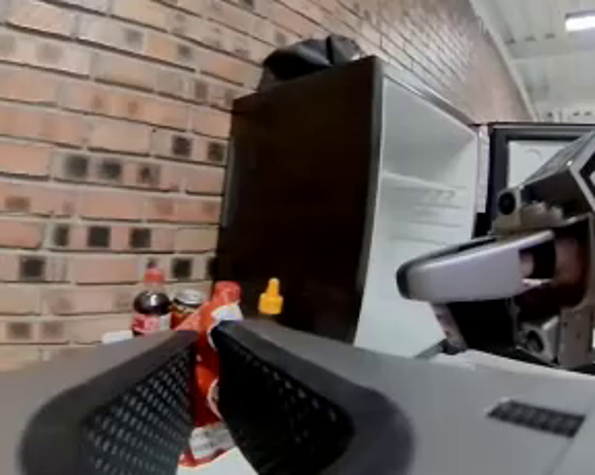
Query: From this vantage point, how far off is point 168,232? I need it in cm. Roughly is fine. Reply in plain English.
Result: From the lens, point 168,232 is about 56 centimeters away.
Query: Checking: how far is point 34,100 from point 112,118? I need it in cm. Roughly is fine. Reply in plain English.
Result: A straight line from point 34,100 to point 112,118 would be 14 centimeters long.
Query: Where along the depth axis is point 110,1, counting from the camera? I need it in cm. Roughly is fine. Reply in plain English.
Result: Seen from the camera, point 110,1 lies at a depth of 37 centimeters.
